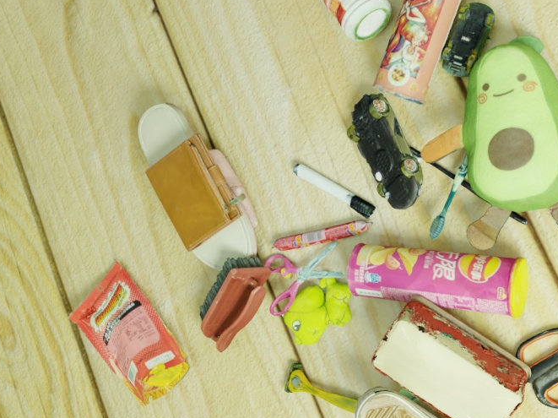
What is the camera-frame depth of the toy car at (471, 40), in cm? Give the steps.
Edges: (482, 3), (453, 75)
True span across the view ~ 9.5 cm
Span in pixels = sqrt((482 - 453)**2 + (75 - 3)**2) = 78 px
Focal length ~ 770 px
Depth = focal length * true span / span in pixels = 770 * 9.5 / 78 = 93.8 cm
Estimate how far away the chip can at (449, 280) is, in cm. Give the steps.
Edges: (347, 272), (528, 288)
True span across the view ~ 22.1 cm
Span in pixels = sqrt((528 - 347)**2 + (288 - 272)**2) = 182 px
Depth = focal length * true span / span in pixels = 770 * 22.1 / 182 = 93.5 cm
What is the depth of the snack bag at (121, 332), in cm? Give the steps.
Edges: (93, 289), (173, 386)
True span across the view ~ 18.9 cm
Span in pixels = sqrt((173 - 93)**2 + (386 - 289)**2) = 126 px
Depth = focal length * true span / span in pixels = 770 * 18.9 / 126 = 115.5 cm
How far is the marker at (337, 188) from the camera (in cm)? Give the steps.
Edges: (294, 165), (373, 213)
True span across the view ~ 12.4 cm
Span in pixels = sqrt((373 - 294)**2 + (213 - 165)**2) = 92 px
Depth = focal length * true span / span in pixels = 770 * 12.4 / 92 = 103.8 cm
